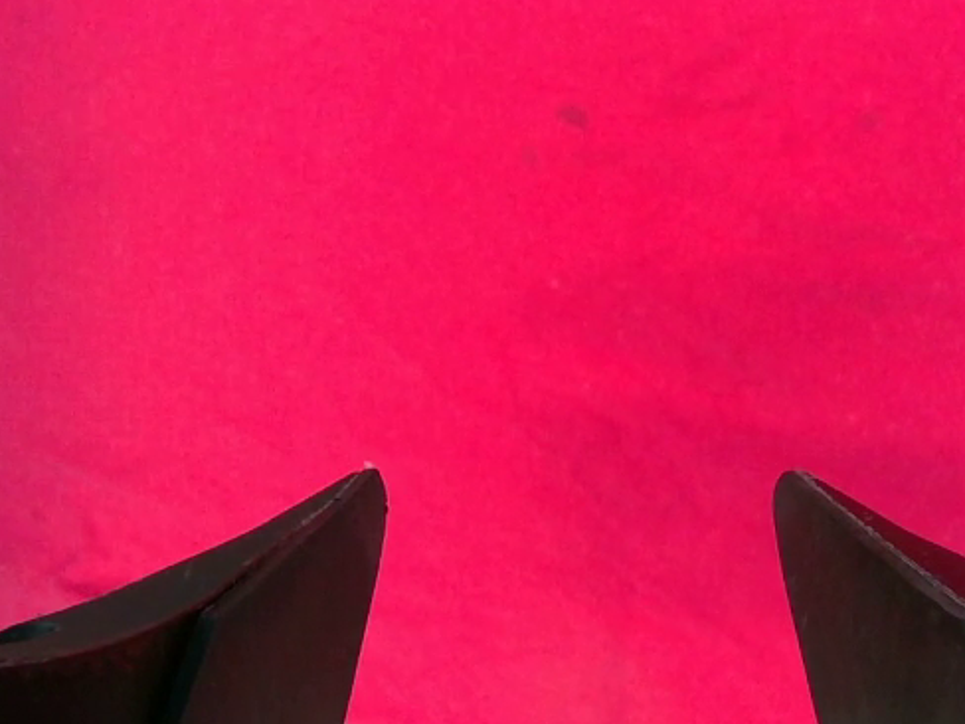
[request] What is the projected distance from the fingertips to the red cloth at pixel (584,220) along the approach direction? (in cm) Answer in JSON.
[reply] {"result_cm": 13.7}
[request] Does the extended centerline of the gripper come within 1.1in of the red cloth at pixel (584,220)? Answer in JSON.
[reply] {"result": false}
